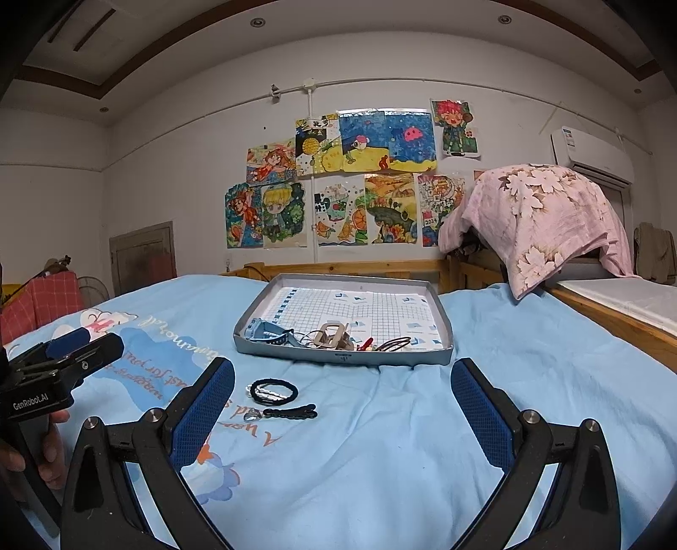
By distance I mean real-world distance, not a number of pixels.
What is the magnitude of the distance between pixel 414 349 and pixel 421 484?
0.264 metres

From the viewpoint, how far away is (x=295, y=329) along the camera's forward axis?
0.456 meters

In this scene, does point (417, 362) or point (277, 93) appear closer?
point (417, 362)

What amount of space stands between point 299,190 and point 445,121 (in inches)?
35.44

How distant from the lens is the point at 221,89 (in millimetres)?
1265

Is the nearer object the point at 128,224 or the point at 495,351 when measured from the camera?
the point at 495,351

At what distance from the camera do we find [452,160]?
117.4 cm

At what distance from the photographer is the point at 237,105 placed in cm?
127.7

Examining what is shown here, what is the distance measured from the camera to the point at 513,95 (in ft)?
3.308

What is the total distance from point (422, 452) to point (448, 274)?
116.4 cm

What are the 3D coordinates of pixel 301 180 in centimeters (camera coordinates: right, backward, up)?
(-21.2, -131.1, 57.0)

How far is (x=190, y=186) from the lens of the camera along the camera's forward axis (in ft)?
4.644

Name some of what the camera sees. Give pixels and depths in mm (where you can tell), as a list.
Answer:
- silver ring [252, 415]
- wooden bed rail [350, 267]: 1327 mm
- pink floral cloth [541, 220]: 455 mm
- blue watch [266, 330]: 436 mm
- black hair tie [274, 390]
- grey tray [342, 359]: 369 mm

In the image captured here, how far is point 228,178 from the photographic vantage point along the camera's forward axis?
136.9 cm

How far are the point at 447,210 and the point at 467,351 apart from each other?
3.502ft

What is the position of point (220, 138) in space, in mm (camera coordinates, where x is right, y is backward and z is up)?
(-758, -1330, 930)

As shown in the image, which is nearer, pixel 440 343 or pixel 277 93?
pixel 440 343

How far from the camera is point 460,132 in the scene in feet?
3.710
